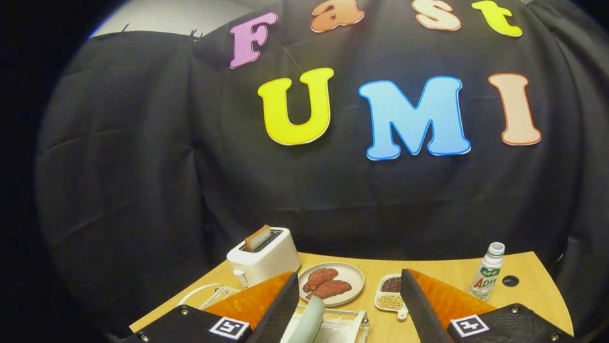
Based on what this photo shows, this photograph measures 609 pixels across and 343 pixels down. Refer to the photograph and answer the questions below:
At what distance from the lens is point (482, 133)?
50.1cm

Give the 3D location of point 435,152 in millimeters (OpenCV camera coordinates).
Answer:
(397, -77, 583)

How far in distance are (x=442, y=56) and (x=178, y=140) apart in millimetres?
1121

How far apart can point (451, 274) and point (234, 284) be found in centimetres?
66.9

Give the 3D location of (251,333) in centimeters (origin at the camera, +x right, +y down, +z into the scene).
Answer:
(-3.0, 7.9, 6.8)

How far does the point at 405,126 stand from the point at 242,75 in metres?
0.70

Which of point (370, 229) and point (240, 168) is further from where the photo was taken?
point (240, 168)

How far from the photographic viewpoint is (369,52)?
0.61 m

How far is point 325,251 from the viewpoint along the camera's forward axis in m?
0.80

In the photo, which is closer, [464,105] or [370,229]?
[464,105]

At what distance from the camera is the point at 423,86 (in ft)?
1.84

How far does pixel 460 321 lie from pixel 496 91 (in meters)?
0.77

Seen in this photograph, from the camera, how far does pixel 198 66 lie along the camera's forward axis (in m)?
0.89

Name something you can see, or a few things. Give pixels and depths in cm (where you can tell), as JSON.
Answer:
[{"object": "beige dish", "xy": [354, 279], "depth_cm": 52.5}, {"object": "white toaster", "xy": [263, 254], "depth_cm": 51.9}, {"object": "pale green plate", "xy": [299, 334]}, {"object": "bottle", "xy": [488, 271], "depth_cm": 27.1}]

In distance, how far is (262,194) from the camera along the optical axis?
2.843 ft

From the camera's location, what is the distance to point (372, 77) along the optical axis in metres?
0.63

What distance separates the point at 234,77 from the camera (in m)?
0.85

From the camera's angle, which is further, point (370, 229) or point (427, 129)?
point (370, 229)
